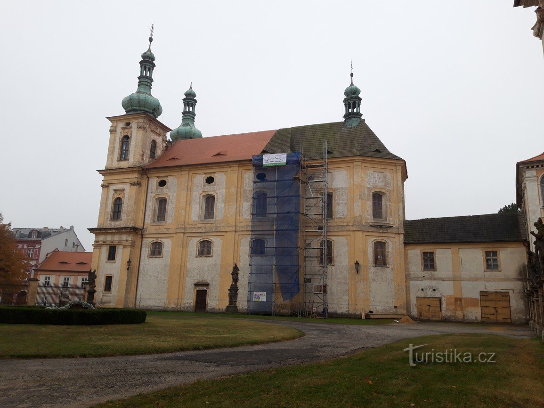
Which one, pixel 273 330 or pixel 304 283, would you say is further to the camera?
pixel 304 283

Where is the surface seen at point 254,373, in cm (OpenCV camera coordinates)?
(-36, 342, 860)

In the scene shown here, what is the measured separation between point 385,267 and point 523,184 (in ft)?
32.1

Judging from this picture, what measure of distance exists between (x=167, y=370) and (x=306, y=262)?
22022mm

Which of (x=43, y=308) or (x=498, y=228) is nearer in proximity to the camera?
(x=43, y=308)

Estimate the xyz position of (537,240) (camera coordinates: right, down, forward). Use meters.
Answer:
(8.84, 1.21, 14.20)

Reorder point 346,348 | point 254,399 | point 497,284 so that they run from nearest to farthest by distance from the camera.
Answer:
1. point 254,399
2. point 346,348
3. point 497,284

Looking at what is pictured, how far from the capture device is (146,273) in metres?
34.2

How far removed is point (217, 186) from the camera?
112ft

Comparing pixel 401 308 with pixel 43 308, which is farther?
pixel 401 308

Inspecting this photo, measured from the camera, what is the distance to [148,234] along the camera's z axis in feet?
115

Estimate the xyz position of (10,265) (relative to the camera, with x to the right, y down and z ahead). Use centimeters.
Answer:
(-2365, 560, 3862)

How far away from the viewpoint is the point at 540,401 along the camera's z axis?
6.66m

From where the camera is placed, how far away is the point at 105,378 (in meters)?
8.36

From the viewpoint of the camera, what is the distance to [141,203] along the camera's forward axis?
35.8 m

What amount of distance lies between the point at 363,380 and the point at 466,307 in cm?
2310

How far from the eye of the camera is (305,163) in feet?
106

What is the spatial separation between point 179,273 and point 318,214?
11.7 meters

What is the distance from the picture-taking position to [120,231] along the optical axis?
34750 mm

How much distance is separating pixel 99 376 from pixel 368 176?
25.2 m

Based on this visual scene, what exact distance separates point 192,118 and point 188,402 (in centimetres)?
4927

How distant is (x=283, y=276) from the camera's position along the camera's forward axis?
98.3 feet

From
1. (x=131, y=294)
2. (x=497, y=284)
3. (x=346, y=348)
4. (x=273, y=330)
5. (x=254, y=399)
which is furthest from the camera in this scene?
(x=131, y=294)
